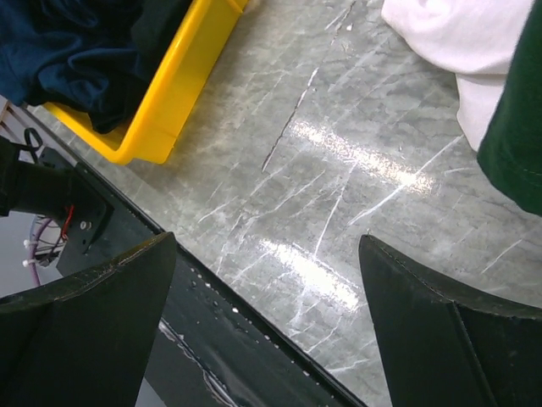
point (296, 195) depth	0.29 m
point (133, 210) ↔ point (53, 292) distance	0.33 m
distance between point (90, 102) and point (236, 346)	0.29 m
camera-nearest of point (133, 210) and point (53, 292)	point (53, 292)
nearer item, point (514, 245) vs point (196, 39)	point (514, 245)
